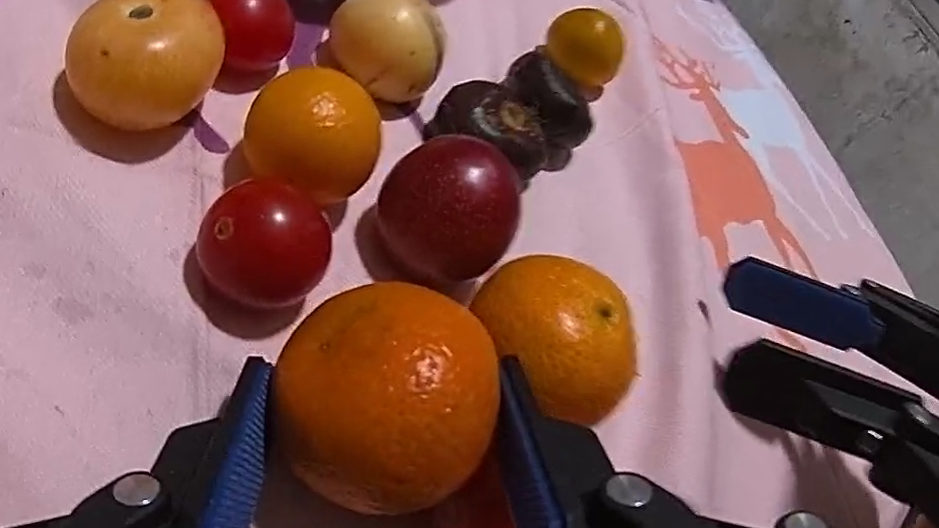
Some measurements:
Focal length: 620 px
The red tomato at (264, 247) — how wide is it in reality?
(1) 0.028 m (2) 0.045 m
(1) 0.028 m
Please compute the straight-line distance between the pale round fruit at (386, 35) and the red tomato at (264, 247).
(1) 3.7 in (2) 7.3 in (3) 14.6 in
(1) 3.7 in
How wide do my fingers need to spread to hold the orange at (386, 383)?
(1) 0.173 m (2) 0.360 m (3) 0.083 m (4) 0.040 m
(4) 0.040 m
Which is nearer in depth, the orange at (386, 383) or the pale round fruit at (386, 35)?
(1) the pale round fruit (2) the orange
(2) the orange
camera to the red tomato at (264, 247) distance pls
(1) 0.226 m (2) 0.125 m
(2) 0.125 m
